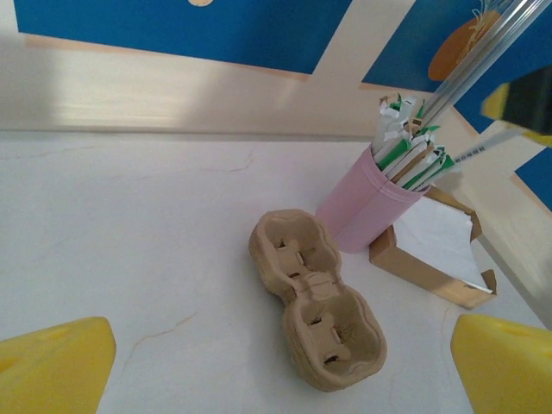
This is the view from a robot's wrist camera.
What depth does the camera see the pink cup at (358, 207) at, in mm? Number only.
484

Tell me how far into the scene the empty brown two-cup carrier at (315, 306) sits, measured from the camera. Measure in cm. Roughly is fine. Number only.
39

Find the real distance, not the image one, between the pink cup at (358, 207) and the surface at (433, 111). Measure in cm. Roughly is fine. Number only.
50

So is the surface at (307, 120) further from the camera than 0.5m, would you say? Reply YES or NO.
YES.

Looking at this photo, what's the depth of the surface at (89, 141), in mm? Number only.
479

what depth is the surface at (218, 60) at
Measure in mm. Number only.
502

